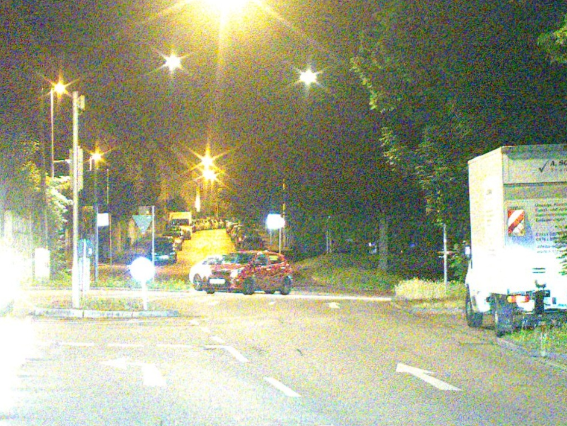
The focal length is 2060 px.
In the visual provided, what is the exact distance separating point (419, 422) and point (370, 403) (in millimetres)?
1881

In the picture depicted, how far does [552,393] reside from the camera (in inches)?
858

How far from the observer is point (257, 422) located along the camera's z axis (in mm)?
17516

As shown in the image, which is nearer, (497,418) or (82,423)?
(82,423)

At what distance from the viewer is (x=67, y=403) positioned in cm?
1887

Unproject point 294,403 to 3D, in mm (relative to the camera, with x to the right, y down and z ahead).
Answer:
(101, 1781, 19426)

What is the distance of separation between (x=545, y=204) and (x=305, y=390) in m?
12.0

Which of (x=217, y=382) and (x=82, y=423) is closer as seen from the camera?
(x=82, y=423)

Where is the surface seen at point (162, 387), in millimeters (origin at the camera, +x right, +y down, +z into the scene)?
(-1245, 1783, 21189)

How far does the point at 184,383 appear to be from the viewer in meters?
21.6

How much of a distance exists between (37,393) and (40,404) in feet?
5.19

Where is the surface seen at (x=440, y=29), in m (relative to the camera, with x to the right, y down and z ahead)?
(3.30, -3.85, 43.79)

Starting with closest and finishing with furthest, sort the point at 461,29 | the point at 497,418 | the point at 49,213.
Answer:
the point at 497,418 → the point at 461,29 → the point at 49,213

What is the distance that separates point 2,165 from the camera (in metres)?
76.1

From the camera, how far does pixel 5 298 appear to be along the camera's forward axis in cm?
3909

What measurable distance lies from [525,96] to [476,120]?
5.68m

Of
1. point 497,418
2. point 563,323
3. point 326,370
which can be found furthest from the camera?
point 563,323

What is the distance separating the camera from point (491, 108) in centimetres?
4331

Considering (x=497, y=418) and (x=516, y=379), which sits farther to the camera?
(x=516, y=379)

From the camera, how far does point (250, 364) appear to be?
2571cm

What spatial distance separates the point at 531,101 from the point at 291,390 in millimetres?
23116

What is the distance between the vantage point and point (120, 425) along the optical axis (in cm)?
1707

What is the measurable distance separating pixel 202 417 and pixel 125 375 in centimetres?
518
